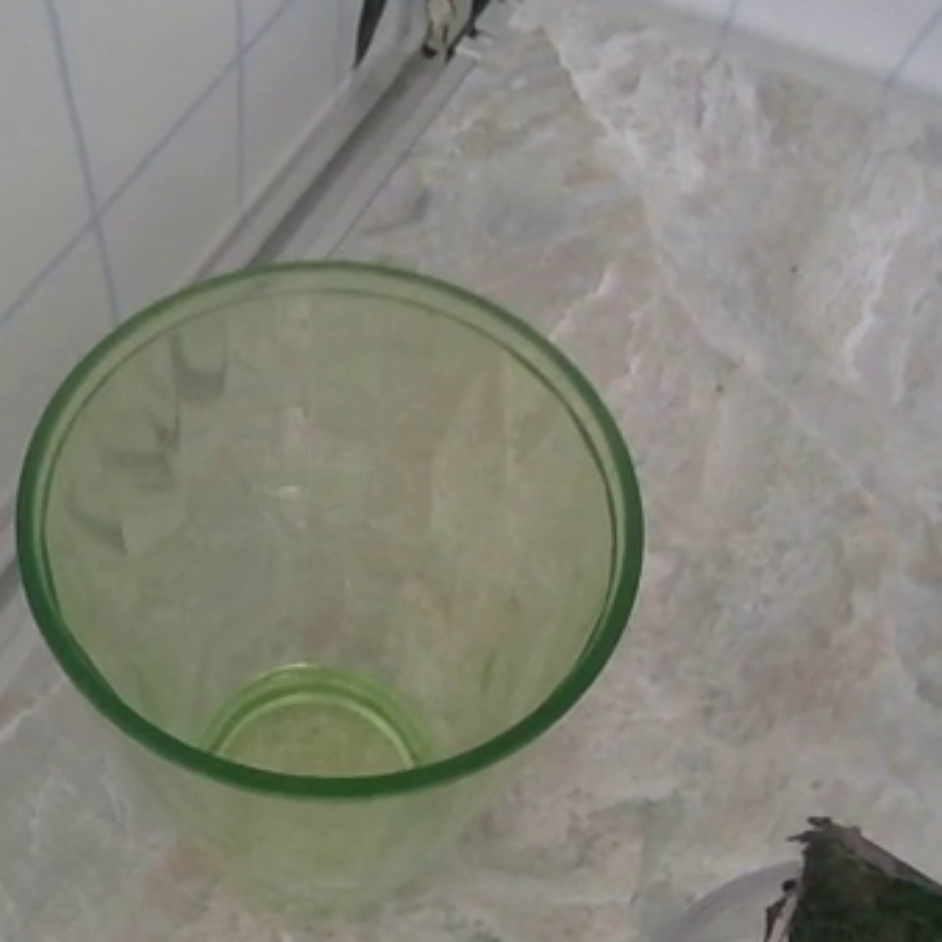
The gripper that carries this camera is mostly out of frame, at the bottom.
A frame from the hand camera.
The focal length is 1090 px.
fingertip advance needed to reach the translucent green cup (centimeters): 11.4
